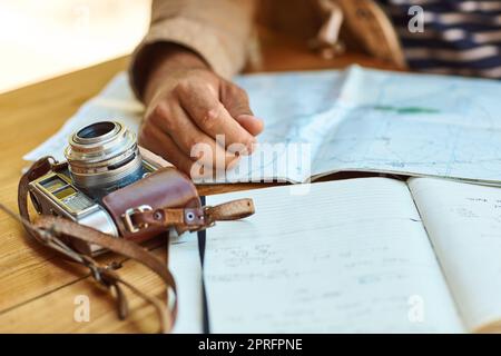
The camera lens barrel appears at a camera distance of 57.4 centimetres.
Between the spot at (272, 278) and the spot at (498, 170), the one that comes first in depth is the spot at (272, 278).
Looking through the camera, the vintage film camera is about 58.4 centimetres away.
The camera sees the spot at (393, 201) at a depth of 60.0 centimetres.
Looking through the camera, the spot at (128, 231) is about 56.7 centimetres away.
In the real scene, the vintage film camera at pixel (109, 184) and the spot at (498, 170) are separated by 27.9 centimetres, point to point.
